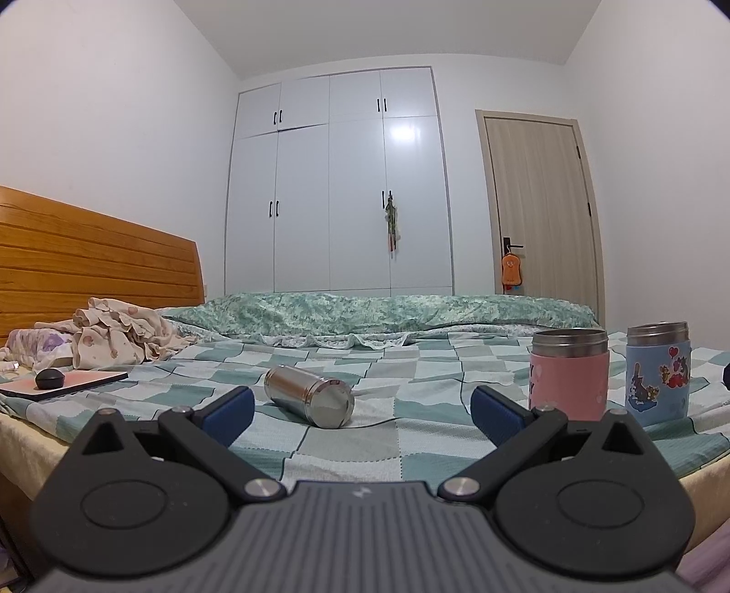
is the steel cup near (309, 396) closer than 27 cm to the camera No.
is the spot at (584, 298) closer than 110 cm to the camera No.
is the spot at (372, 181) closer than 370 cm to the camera Yes.
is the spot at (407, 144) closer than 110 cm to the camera No.
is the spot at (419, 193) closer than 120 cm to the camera No.
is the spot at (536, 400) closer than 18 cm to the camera No.
